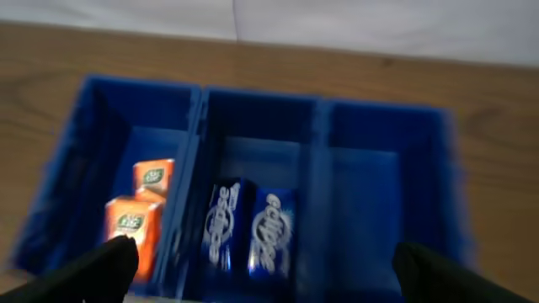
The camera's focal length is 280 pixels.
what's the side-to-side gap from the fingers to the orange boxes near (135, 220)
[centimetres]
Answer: left by 10.7 centimeters
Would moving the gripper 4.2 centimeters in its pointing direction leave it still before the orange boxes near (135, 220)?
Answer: yep
